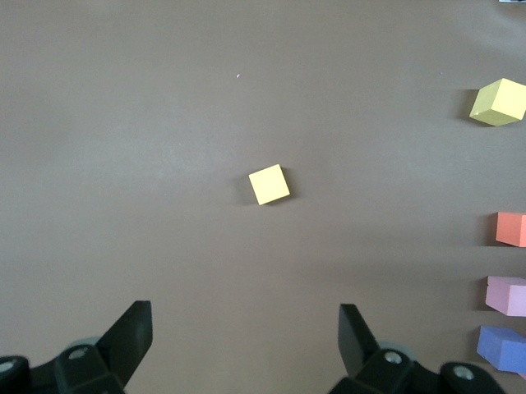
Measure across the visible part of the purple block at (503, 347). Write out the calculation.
Physical size: about 8.1 cm
Endpoints: (500, 369), (506, 329)
Size in pixels = sqrt((506 - 500)^2 + (369 - 329)^2) = 40 px
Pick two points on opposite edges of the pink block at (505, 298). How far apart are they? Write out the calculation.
Physical size: about 7.3 cm
Endpoints: (505, 277), (505, 314)
Size in pixels = 314 - 277 = 37 px
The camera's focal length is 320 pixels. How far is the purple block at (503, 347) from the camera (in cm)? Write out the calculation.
Distance = focal length * physical size / size in pixels = 320 * 8.1 / 40 = 64.8 cm
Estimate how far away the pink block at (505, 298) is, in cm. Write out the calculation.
Distance = focal length * physical size / size in pixels = 320 * 7.3 / 37 = 63.1 cm
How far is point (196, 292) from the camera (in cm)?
66.4
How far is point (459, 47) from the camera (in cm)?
62.9
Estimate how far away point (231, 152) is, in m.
0.649
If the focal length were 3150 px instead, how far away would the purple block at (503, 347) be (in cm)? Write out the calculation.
Distance = focal length * physical size / size in pixels = 3150 * 8.1 / 40 = 637.9 cm
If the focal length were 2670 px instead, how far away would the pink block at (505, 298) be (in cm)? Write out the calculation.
Distance = focal length * physical size / size in pixels = 2670 * 7.3 / 37 = 526.8 cm
